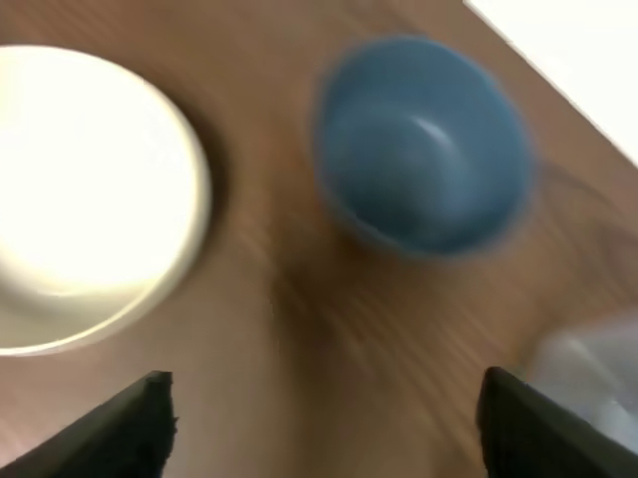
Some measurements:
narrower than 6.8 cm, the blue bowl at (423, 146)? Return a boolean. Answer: false
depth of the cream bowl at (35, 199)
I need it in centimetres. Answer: Its depth is about 28 cm.
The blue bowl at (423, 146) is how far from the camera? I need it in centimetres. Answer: I'd say 37 cm.
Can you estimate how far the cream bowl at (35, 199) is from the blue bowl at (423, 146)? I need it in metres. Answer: About 0.29 m.
